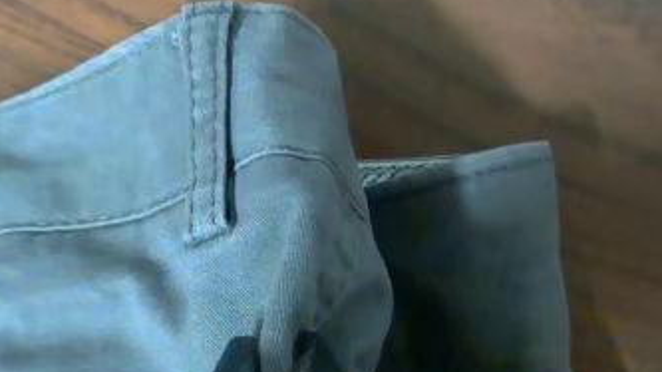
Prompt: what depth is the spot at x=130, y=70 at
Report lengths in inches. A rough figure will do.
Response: 5in

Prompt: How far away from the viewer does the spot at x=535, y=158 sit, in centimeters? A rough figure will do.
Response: 14cm

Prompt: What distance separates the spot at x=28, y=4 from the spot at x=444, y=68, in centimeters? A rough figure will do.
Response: 12cm

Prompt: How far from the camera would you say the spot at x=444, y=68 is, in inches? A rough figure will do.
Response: 6in

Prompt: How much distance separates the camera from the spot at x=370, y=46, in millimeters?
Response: 160mm

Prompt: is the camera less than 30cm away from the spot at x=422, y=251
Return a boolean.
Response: True

